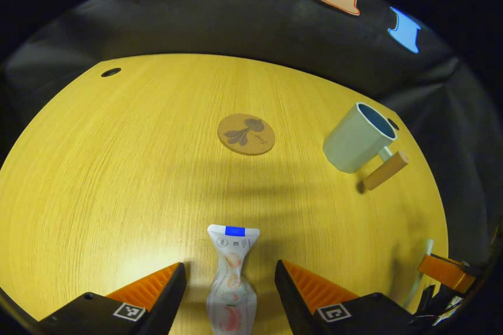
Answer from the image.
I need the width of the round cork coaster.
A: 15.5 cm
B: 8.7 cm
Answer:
B: 8.7 cm
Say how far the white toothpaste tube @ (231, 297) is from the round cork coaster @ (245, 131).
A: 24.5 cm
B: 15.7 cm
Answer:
A: 24.5 cm
